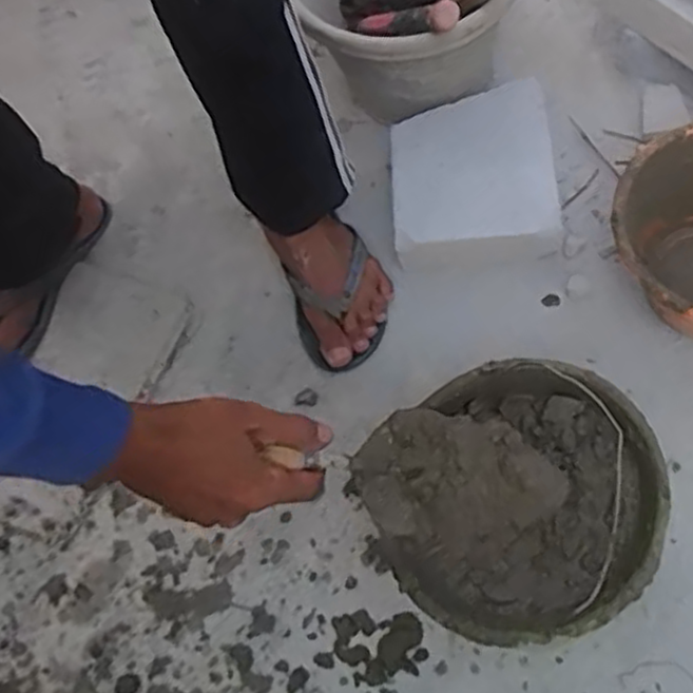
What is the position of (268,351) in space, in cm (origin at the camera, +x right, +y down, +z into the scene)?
(-8.3, 0.0, 96.0)

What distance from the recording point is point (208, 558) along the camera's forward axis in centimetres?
89.7

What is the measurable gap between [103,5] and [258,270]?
1.696 ft

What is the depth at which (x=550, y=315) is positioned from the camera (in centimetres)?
90.1

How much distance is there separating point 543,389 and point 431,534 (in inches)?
8.30

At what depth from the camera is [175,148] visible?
1088 millimetres

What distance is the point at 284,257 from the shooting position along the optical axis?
3.063 ft

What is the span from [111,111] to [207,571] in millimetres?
645

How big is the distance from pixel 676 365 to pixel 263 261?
526 millimetres

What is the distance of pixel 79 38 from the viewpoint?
1182mm

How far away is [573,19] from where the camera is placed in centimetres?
103.1

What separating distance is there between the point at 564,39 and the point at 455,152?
30.4 cm

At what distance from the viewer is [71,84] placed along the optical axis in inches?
45.55

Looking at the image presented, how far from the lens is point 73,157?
1118 millimetres

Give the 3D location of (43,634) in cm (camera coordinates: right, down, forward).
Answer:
(-29.5, 28.7, 90.9)

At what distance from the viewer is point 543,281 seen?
0.912 m

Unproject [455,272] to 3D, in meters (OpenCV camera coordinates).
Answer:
(0.139, -0.094, 0.938)
